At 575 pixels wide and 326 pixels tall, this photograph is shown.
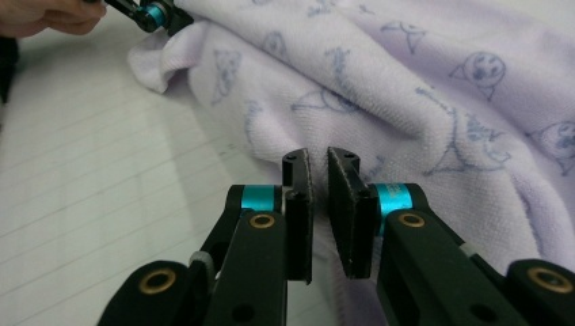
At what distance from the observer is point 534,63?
19.0 cm

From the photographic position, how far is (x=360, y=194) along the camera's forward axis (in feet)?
0.258

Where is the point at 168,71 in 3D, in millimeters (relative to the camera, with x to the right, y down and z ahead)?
(-86, -66, 212)

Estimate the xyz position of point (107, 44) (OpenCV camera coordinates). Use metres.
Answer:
(-0.178, -0.118, 0.291)

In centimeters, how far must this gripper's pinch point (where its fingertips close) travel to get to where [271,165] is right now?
6.0

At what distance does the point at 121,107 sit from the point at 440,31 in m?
0.251

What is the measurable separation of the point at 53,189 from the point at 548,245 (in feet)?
0.831

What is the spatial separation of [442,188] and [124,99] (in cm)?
23.2

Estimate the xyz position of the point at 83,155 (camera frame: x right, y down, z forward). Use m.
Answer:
(-0.139, -0.005, 0.200)

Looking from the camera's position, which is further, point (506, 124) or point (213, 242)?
point (506, 124)

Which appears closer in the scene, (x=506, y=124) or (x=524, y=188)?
(x=524, y=188)

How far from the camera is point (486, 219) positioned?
8.7 centimetres

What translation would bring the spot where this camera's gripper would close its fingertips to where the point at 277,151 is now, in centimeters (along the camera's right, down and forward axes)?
(-1.3, -1.2, 2.8)

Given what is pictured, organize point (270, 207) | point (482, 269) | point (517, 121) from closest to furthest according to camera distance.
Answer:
point (482, 269), point (270, 207), point (517, 121)

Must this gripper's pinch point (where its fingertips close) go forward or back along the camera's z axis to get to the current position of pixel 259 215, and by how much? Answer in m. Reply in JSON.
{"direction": "back", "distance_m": 0.042}

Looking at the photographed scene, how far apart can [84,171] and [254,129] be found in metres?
0.123

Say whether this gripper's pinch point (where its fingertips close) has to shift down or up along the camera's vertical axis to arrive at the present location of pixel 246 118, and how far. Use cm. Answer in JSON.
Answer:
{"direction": "up", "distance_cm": 3.0}

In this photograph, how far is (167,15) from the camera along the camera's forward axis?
0.703 feet

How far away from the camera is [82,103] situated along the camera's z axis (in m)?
0.237

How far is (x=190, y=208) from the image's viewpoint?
16.1 cm

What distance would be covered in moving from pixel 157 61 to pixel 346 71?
0.586 ft

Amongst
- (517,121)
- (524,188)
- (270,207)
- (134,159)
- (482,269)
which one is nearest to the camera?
(482,269)

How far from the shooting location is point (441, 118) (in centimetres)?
9.4

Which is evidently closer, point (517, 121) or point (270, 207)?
point (270, 207)

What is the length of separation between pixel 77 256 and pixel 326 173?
13.8cm

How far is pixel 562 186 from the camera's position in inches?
5.53

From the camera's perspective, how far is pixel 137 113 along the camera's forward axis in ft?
0.713
